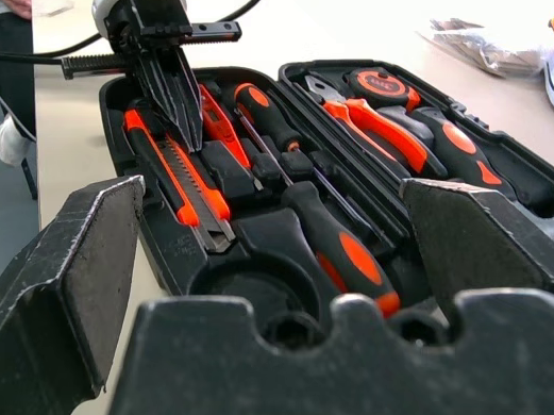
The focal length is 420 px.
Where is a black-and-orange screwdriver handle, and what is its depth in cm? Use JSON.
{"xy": [343, 259], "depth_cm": 20.6}
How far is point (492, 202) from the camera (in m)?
0.07
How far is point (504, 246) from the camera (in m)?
0.07
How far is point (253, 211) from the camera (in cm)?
25.0
